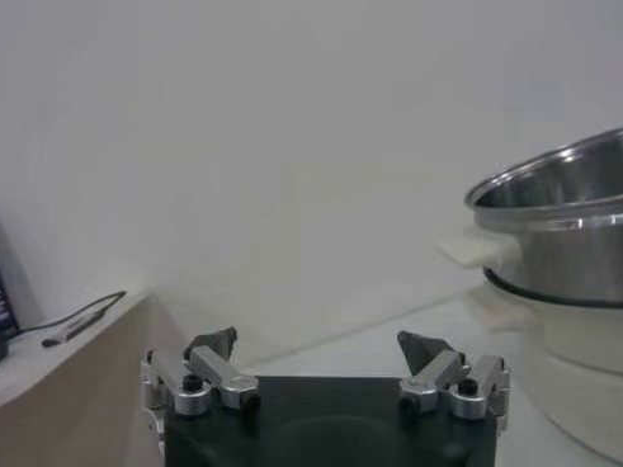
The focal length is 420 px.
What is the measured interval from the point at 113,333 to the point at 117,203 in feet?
0.790

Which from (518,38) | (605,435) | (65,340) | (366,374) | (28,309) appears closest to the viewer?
(605,435)

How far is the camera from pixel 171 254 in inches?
28.88

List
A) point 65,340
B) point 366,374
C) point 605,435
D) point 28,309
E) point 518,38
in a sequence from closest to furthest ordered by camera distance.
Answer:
point 605,435 < point 65,340 < point 366,374 < point 518,38 < point 28,309

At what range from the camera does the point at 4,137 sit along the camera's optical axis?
2.322 feet

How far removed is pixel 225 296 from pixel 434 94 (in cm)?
49.0

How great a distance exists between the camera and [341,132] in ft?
2.249

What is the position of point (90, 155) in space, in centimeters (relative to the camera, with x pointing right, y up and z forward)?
(-38.1, 13.4, 70.7)

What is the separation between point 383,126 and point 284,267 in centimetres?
28.9

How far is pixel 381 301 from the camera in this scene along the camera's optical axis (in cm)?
73.5

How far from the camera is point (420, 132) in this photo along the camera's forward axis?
681mm

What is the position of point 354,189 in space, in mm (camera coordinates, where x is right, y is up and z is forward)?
(71, 73, 702)

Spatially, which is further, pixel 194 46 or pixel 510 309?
pixel 194 46

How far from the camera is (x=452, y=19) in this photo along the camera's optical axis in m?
0.648

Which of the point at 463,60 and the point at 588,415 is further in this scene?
the point at 463,60

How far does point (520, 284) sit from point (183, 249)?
0.561 m

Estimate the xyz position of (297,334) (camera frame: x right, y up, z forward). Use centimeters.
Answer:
(-2.6, -18.2, 75.2)

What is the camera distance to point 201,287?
743 millimetres

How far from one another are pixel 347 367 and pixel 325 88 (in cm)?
44.0

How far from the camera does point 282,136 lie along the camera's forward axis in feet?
2.264

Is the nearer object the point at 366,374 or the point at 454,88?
the point at 366,374

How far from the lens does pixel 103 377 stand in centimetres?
77.4

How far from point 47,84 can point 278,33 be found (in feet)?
1.309
